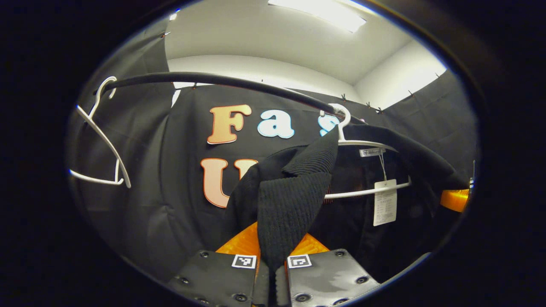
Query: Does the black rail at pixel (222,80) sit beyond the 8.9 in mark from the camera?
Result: no
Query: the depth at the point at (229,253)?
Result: 2.6 in
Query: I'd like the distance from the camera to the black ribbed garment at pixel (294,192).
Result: 4.2 in
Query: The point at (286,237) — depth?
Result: 3.0 in
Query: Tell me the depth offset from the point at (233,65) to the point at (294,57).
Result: 9.2 in
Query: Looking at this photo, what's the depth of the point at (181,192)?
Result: 27.3 in
